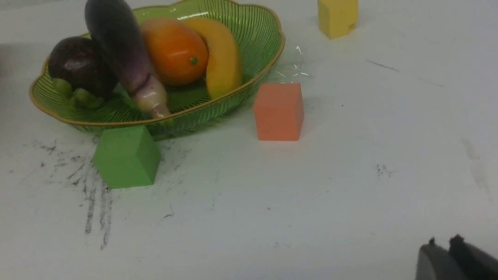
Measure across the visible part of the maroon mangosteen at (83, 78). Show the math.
True size ≈ 6.7 cm
Opposite edges: (60, 41), (98, 103)
Size in the image = √((98 − 60)² + (103 − 41)²) = 73 px
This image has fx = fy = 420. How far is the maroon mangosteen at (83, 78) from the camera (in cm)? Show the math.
Distance = focal length × true size / size in the image = 420 × 6.7 / 73 = 38.5 cm
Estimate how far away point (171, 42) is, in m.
0.40
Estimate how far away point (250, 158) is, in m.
0.35
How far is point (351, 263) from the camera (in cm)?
26.4
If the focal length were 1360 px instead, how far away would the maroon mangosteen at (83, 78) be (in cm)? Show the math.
Distance = focal length × true size / size in the image = 1360 × 6.7 / 73 = 124.8 cm
